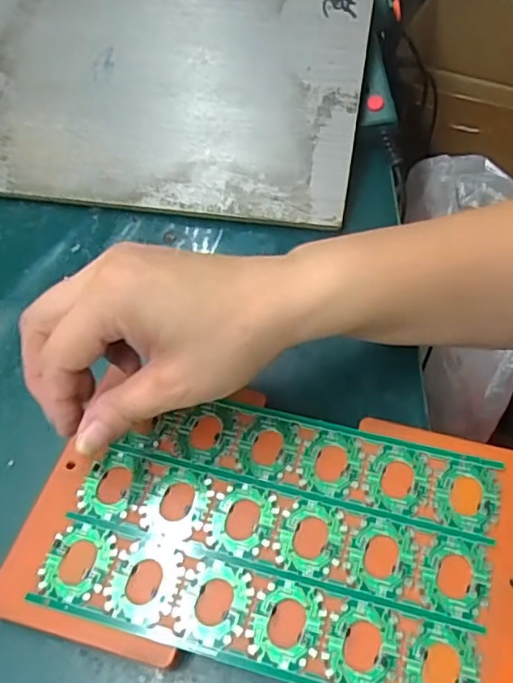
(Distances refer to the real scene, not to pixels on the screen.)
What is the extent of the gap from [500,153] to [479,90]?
1.271 ft

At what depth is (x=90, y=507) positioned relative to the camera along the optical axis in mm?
299

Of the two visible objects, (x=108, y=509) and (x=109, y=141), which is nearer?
(x=108, y=509)

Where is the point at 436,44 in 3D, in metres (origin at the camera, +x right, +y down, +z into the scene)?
(0.401, -0.657, 1.294)

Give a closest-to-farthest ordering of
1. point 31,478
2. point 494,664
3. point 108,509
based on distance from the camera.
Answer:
point 494,664 → point 108,509 → point 31,478

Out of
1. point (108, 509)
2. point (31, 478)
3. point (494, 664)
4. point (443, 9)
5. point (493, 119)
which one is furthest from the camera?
point (443, 9)

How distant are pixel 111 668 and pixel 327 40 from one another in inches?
16.71

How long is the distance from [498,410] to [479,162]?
31.6 centimetres

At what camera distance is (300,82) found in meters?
0.434

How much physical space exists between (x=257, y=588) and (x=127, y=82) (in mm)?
374

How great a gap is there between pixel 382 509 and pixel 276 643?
0.253 ft

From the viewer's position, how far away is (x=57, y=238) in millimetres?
430

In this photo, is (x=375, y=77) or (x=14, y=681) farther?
(x=375, y=77)

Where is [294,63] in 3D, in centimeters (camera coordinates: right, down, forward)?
(2.9, -20.5, 44.1)

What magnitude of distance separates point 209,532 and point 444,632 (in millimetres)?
116

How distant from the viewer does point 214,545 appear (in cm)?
27.9

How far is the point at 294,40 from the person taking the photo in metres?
0.446

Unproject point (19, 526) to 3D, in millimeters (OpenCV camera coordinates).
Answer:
(-121, 96, 313)

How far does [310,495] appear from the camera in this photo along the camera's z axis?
0.288m

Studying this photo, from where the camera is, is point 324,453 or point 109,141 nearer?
point 324,453

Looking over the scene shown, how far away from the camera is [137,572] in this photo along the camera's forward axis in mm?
278

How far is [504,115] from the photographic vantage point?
3.238 ft

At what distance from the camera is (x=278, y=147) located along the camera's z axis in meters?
0.425
